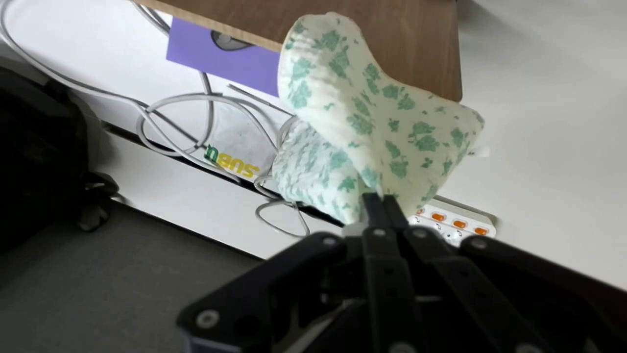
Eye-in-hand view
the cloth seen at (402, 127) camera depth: 18.9 cm
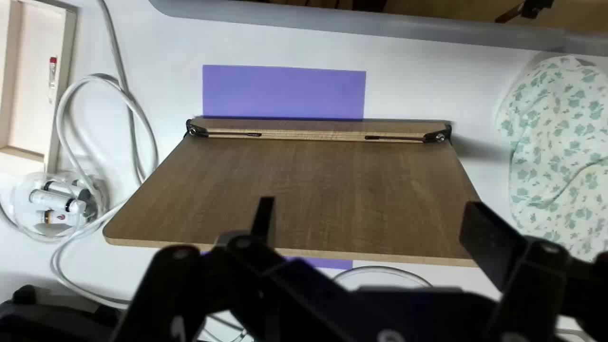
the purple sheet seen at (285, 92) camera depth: 55.0 cm
